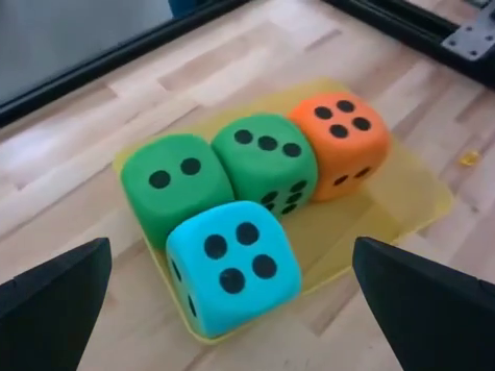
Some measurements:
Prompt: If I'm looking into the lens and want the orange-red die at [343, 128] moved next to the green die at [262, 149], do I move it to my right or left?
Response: right

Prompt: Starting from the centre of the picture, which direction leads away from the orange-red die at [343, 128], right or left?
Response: left

